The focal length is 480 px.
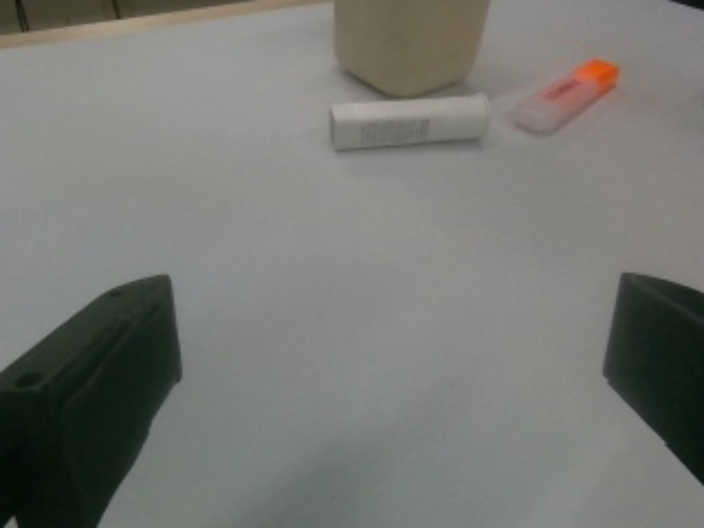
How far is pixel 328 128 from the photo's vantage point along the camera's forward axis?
0.929 feet

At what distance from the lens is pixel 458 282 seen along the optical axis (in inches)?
7.88

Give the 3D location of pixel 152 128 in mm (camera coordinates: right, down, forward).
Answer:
(-114, -78, 272)

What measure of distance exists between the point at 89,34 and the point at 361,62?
0.270m

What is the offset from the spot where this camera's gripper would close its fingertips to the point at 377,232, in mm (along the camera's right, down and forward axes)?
(3, -22, 106)

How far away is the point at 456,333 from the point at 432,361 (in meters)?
0.017

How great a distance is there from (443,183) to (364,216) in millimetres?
52

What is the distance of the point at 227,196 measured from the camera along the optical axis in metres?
0.232

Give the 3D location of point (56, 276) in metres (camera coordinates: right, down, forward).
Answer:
(-0.119, 0.005, 0.190)

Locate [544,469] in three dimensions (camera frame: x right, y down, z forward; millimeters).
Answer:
(59, 63, 146)

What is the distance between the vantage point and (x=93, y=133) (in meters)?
0.266

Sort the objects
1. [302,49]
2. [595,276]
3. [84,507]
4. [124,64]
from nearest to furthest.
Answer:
[84,507] → [595,276] → [124,64] → [302,49]

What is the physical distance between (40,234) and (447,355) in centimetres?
18.0

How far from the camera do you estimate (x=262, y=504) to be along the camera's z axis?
0.440 ft

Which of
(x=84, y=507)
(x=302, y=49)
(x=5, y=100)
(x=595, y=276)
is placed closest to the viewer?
(x=84, y=507)

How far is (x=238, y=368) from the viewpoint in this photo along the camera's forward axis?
16.5 cm

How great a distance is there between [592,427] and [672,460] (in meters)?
0.024

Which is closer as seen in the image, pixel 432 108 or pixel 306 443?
pixel 306 443

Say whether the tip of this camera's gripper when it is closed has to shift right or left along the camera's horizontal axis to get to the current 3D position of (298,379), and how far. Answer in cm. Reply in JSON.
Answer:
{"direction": "left", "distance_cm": 2.7}

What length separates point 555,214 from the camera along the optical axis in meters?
0.237

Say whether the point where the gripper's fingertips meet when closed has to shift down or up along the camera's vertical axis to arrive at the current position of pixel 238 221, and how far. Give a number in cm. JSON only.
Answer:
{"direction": "up", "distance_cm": 2.7}

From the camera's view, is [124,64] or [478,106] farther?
[124,64]

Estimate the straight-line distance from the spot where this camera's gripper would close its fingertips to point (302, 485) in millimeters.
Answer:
66

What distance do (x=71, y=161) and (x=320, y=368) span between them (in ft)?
0.588

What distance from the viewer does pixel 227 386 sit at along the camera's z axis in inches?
6.30

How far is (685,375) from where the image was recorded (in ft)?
0.250
